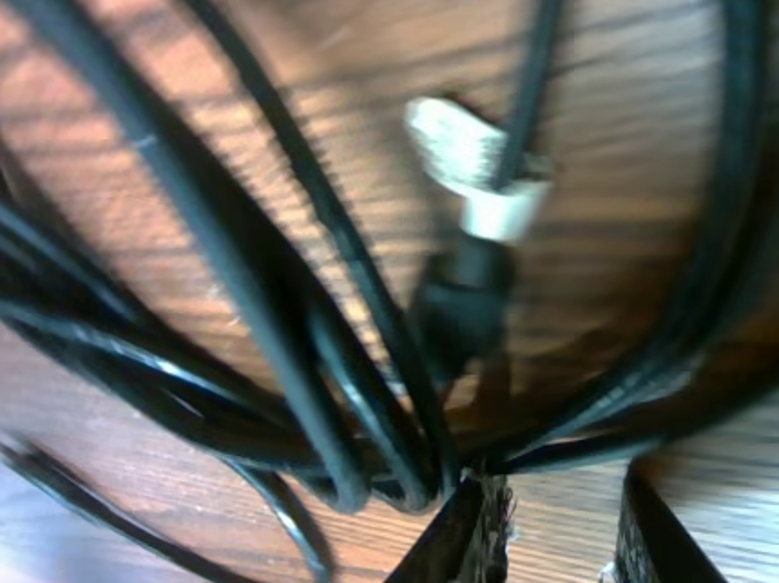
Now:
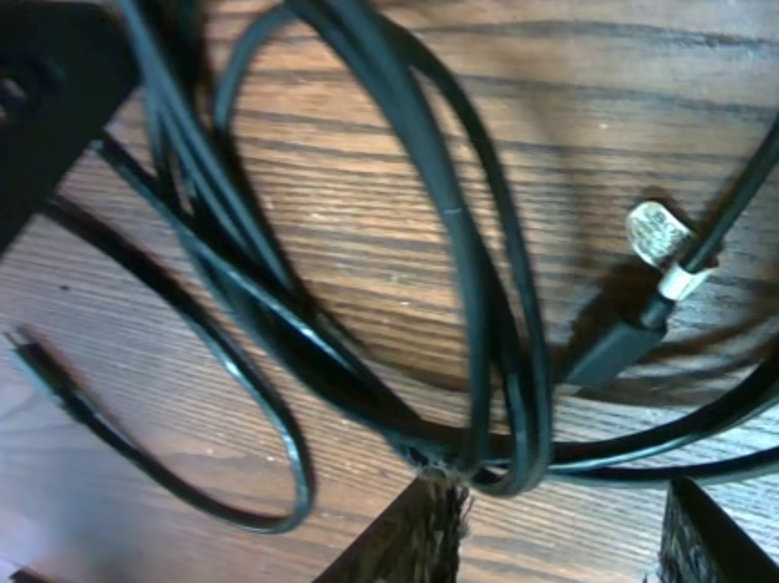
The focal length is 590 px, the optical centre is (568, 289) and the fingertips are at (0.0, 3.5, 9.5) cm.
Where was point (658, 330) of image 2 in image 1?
[492, 289]
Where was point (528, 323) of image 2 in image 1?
[367, 306]
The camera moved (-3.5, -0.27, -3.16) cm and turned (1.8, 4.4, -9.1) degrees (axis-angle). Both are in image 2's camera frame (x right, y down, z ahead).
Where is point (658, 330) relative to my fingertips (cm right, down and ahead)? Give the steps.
Match in image 1: (492, 289)
Lens distortion: small
Without the rotation = (492, 289) rotated by (-1.8, -4.4, 9.1) degrees = (445, 292)
Shift in x = 445 - 658 = -213 px
Pixels from centre = 445 - 568 = -123 px
Depth = (focal length * move right - pixels from centre * move ahead) / shift = (590 * (-3.5) - (-123) * (-3.16)) / (-213) = (-2065 - 388.68) / (-213) = -2453.68 / (-213) = 11.5 cm
Right of the camera = (x - centre x) * depth / focal length = (658 - 568) * 11.5 / 590 = 1.8 cm
Down from the camera = (y - centre y) * depth / focal length = (330 - 289) * 11.5 / 590 = 0.8 cm
From the fingertips = (right, down, depth) - fingertips = (1.8, 0.8, 11.5) - (0.0, 3.5, 9.5) = (1.8, -2.7, 2.0) cm
Is that point where the fingertips would close? no
